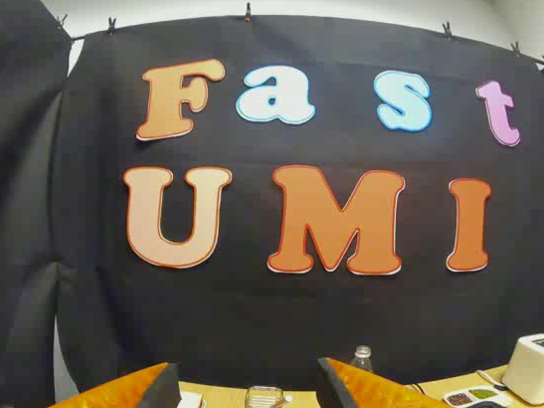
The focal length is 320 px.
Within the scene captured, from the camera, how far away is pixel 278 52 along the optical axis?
951 mm

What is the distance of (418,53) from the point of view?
941 millimetres

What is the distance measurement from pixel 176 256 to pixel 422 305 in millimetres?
723

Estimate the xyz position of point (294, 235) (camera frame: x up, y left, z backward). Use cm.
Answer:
(-9.4, -6.2, -83.7)

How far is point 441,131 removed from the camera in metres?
0.88

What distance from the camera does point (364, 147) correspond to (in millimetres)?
878

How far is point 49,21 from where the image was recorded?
0.76 m

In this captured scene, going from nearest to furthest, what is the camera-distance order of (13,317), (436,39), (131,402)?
(131,402)
(13,317)
(436,39)

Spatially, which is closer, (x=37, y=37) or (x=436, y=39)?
(x=37, y=37)

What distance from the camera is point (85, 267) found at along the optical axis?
85.7 centimetres

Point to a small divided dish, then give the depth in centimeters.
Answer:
(470, 395), 54.6 centimeters

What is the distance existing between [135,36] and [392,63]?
0.94 meters

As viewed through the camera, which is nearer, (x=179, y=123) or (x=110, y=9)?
(x=179, y=123)

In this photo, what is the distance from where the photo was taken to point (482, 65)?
0.93 m

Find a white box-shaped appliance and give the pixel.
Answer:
(543, 367)

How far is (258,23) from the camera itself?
3.217ft

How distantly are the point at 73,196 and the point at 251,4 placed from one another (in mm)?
1087

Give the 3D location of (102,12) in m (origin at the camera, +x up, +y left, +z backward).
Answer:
(0.983, 0.726, -1.022)

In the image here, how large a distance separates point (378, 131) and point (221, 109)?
0.48m

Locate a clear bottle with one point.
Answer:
[363, 358]
